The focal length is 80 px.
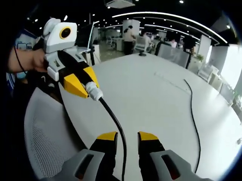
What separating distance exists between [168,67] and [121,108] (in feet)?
2.296

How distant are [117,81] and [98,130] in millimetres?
296

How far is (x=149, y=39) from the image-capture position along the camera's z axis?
8.063ft

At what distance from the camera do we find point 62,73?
0.320 ft

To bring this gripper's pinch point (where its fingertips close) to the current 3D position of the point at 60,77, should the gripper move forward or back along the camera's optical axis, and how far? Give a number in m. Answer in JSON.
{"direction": "back", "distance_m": 0.028}

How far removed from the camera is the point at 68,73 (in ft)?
0.346

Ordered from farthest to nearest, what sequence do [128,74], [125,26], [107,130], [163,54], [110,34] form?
1. [110,34]
2. [125,26]
3. [163,54]
4. [128,74]
5. [107,130]

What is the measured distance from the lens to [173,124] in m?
0.258

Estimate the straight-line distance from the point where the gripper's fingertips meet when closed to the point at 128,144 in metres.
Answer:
0.127

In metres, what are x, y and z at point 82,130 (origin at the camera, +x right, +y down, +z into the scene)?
(-0.147, 0.127, 0.231)

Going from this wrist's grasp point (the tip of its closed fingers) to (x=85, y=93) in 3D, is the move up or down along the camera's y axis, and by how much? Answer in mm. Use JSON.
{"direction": "up", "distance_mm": 62}

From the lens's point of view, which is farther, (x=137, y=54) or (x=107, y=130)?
(x=137, y=54)

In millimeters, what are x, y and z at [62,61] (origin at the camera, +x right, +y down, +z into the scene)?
(-122, -65, 111)

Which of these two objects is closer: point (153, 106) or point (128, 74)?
point (153, 106)

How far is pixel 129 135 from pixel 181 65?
1.110m

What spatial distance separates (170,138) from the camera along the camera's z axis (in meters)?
0.216

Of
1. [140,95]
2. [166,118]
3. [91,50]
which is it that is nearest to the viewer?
[166,118]

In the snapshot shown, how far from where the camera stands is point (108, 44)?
4215 millimetres

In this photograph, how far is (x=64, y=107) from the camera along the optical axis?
0.301 metres

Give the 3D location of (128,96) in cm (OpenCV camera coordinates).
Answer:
(1.6, 1.3, 36.6)

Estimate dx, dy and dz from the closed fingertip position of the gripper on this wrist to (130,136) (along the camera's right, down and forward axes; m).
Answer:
(0.013, 0.077, 0.104)

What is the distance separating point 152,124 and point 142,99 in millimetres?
129

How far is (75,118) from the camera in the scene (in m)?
0.263

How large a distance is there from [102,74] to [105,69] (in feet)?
0.274

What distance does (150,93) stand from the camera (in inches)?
15.39

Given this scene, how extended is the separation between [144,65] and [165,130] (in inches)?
22.70

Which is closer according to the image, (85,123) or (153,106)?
(85,123)
